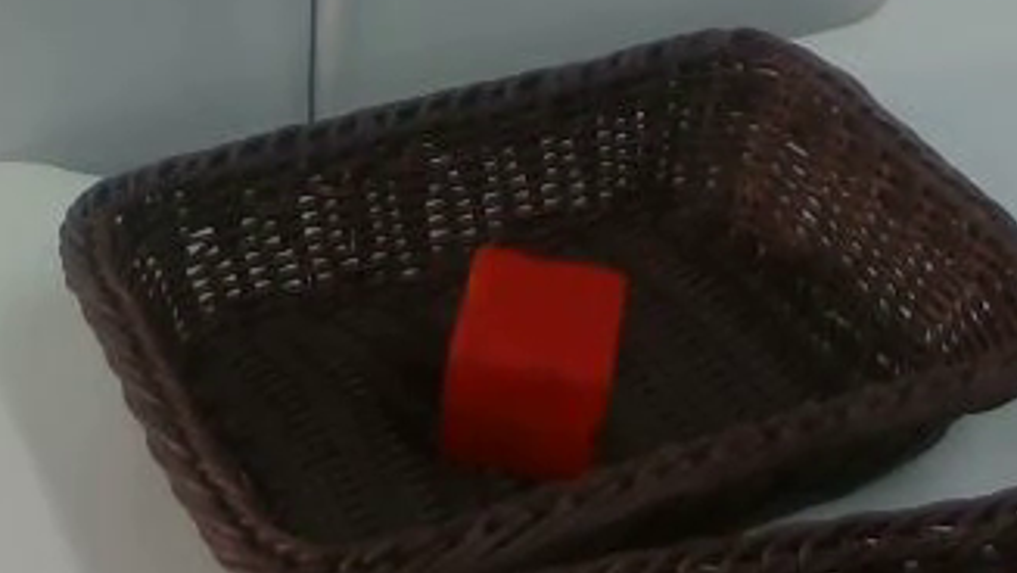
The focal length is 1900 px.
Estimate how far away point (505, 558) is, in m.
0.509
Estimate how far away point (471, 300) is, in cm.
58.2
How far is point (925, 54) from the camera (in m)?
0.823
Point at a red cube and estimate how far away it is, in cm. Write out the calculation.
Pixel: (530, 362)
Edges: (510, 470), (552, 260)
Apparent size = √((552 − 510)² + (470 − 260)²) = 214 px
Real size ≈ 6.7 cm
Depth = focal length × real size / apparent size = 1900 × 6.7 / 214 = 59.5 cm
